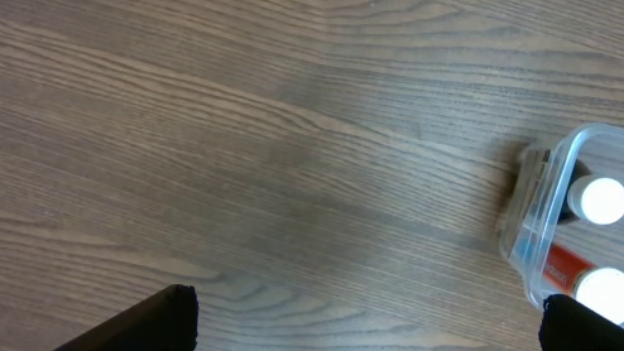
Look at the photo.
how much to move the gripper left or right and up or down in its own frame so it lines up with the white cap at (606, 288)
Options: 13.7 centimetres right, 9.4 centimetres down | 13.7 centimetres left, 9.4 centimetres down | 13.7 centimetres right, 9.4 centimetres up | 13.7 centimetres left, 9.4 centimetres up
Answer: 13.7 centimetres right, 9.4 centimetres down
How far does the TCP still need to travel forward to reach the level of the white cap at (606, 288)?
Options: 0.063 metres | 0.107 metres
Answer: 0.107 metres
